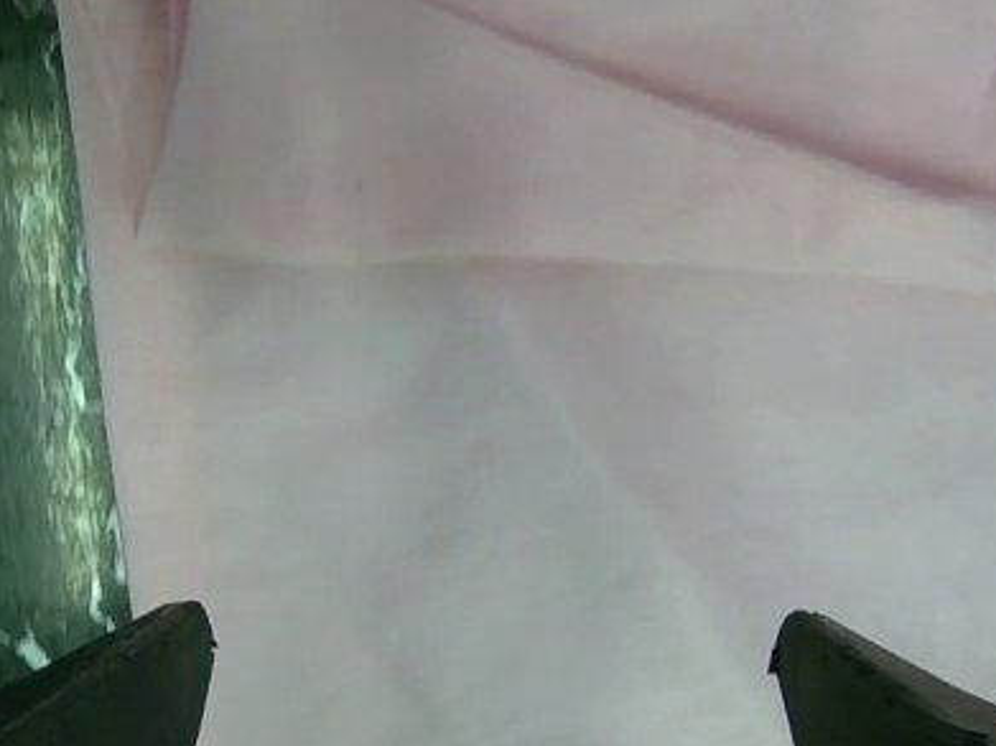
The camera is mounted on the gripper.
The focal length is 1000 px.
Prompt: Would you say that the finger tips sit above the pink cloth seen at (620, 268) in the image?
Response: no

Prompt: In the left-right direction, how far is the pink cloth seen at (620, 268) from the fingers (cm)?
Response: right by 3.0

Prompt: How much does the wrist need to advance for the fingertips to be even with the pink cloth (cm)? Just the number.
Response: 12.5

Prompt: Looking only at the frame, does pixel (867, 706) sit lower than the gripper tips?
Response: yes

